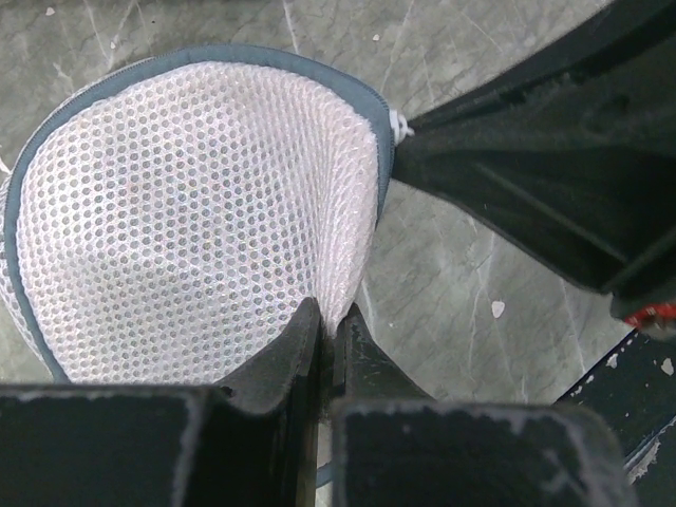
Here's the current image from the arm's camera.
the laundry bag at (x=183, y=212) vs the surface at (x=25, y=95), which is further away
The surface at (x=25, y=95)
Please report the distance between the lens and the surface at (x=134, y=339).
About 6.6 inches
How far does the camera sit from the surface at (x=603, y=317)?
About 11.5 inches
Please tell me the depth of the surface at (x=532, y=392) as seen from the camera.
About 11.2 inches
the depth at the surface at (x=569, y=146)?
About 3.7 inches
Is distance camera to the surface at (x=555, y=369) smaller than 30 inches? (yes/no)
Yes
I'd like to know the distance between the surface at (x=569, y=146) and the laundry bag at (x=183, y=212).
About 4.8 inches
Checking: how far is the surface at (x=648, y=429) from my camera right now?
About 11.5 inches
